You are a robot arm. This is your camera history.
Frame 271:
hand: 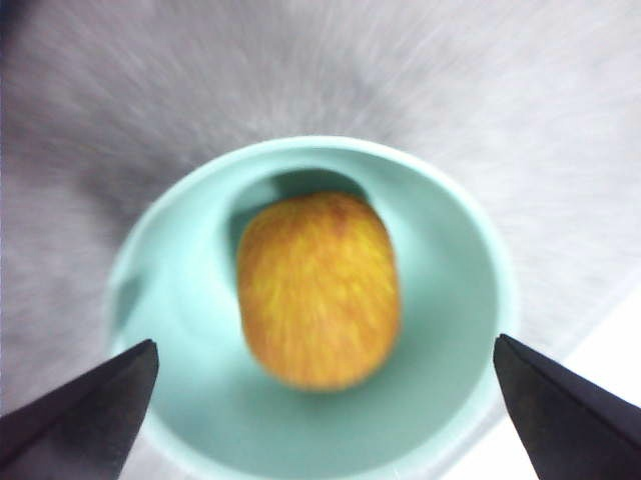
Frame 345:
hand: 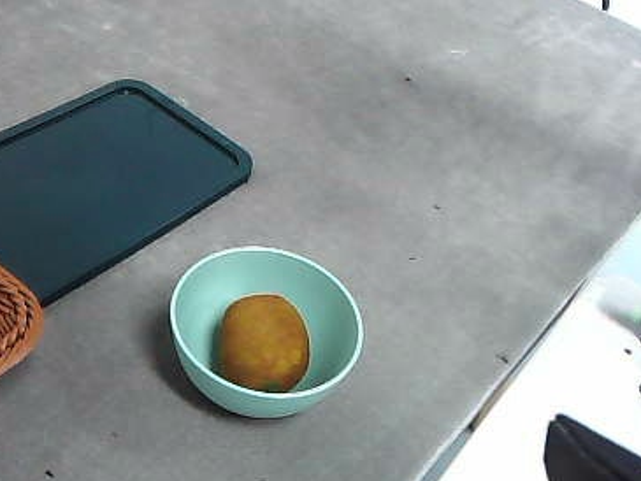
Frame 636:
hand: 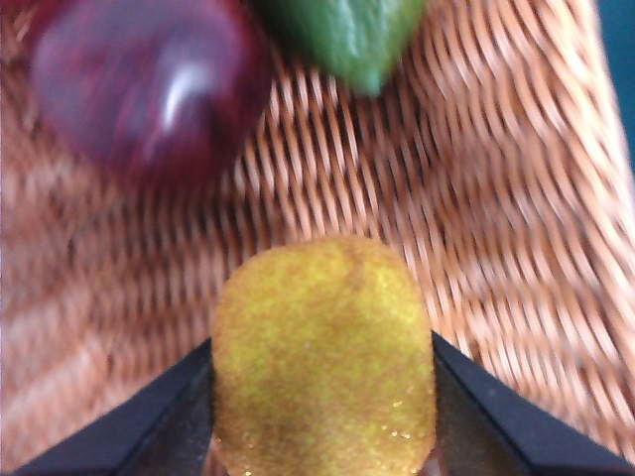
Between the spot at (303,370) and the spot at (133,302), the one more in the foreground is the spot at (303,370).
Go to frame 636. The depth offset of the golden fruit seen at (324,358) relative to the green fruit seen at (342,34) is -2.4 cm.
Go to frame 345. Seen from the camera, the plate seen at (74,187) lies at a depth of 60.9 cm.
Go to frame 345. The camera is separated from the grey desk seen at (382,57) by 86.0 cm.
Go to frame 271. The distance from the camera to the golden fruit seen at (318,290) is 14.6 cm.
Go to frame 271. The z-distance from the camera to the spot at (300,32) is 16.4 cm.
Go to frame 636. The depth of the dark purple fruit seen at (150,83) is 10.5 cm.
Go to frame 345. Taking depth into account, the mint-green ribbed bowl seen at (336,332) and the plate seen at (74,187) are 24.3 cm apart.
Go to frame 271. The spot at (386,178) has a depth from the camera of 16.4 cm.
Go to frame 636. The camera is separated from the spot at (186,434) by 9.4 cm.
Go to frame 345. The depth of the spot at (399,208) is 68.2 cm.
